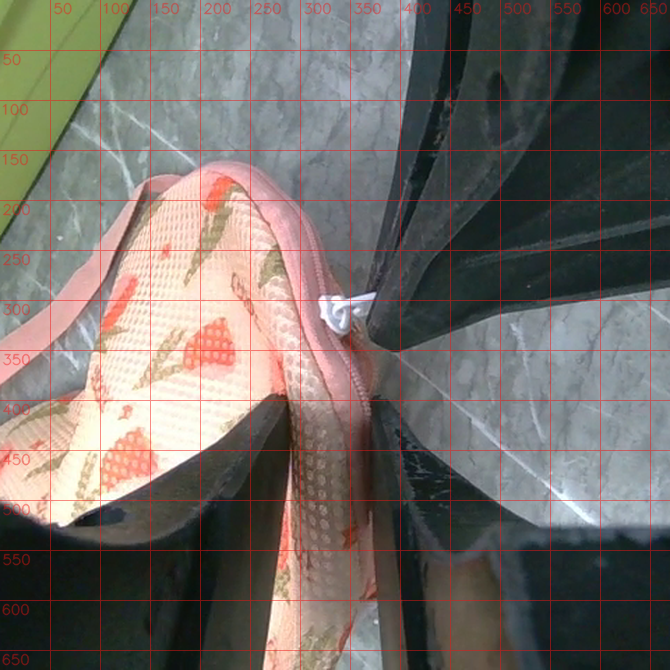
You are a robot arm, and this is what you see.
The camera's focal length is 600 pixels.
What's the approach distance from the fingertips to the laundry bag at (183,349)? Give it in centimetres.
Approximately 3.4 centimetres.
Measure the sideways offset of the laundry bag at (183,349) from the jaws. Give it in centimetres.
From here, 4.7 centimetres left.
